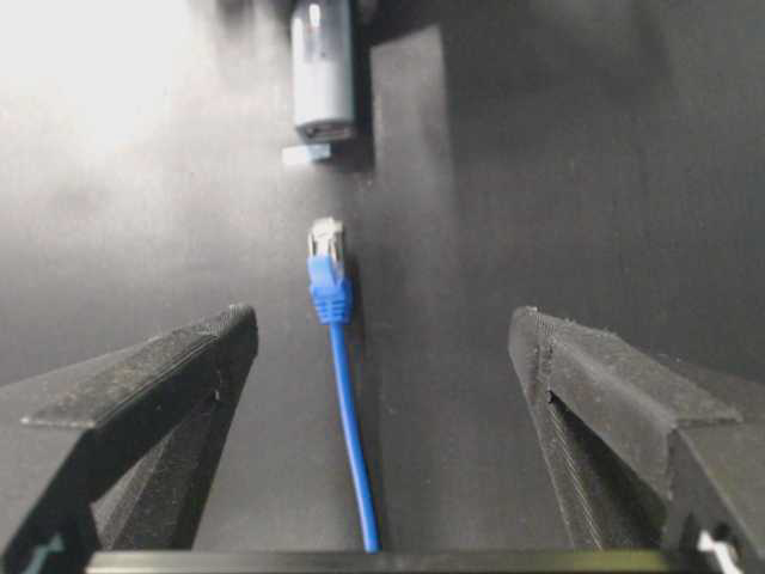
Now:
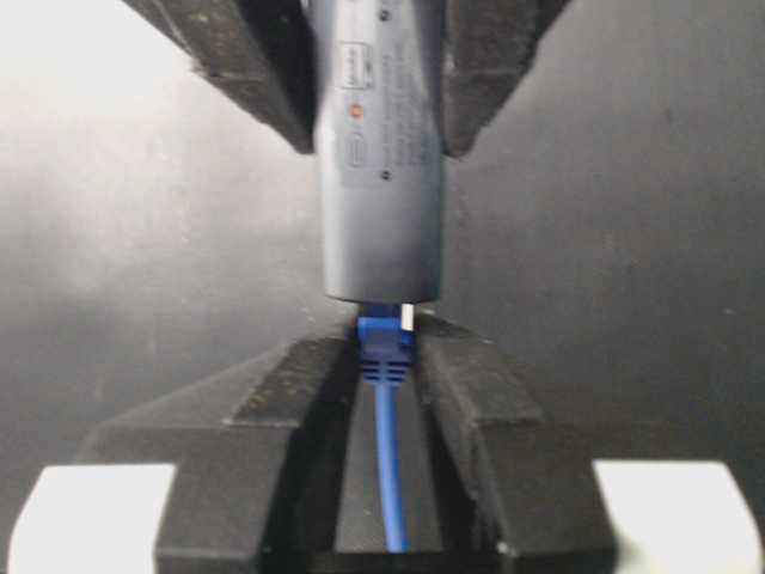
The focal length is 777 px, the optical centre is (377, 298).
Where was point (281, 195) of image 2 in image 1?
[239, 73]
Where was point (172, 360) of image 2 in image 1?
[155, 203]
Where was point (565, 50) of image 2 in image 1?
out of view
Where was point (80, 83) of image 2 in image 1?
out of view
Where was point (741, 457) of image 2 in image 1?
[594, 260]
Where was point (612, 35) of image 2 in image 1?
out of view
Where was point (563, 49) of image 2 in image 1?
out of view
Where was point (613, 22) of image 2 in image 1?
out of view
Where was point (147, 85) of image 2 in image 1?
out of view
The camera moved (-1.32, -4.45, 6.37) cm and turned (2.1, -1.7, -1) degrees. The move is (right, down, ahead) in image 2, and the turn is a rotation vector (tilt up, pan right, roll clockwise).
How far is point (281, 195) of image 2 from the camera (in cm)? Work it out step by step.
Match in image 1: (239, 73)
Lens distortion: small
With the camera's turn undone = (239, 73) rotated by (-2.1, 1.7, 1) degrees = (268, 102)
Parallax in y = 102 − 195 = -93 px
Pixels from centre = 102 − 298 = -196 px
Depth = (focal length × move down − pixels from centre × move ahead) ÷ parallax = (777 × (-4.45) − (-196) × 6.37) ÷ (-93) = (-3457.65 − (-1248.52)) ÷ (-93) = -2209.13 ÷ (-93) = 23.8 cm
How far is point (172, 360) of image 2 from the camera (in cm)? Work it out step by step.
Match in image 1: (155, 203)
Lens distortion: small
With the camera's turn undone = (155, 203) rotated by (-2.1, 1.7, 1) degrees = (182, 229)
Parallax in y = 229 − 360 = -131 px
Pixels from centre = 229 − 298 = -69 px
Depth = (focal length × move down − pixels from centre × move ahead) ÷ parallax = (777 × (-4.45) − (-69) × 6.37) ÷ (-131) = (-3457.65 − (-439.53)) ÷ (-131) = -3018.12 ÷ (-131) = 23.0 cm
